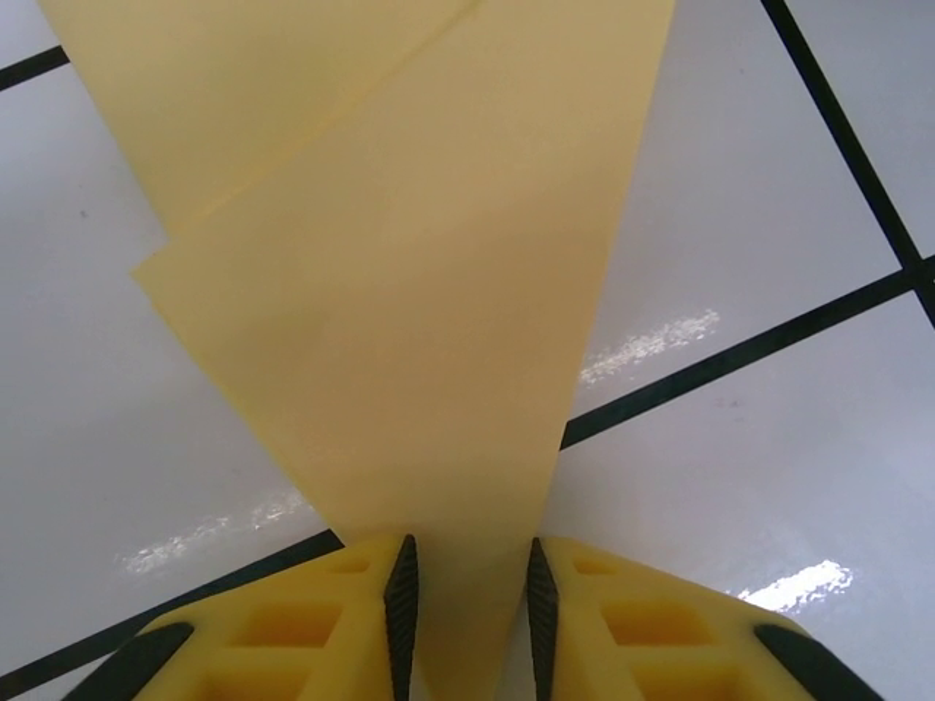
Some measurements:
In this image, is the yellow sheet at 387,300 less than 2.4 cm from the tips of the fingers? Answer: no
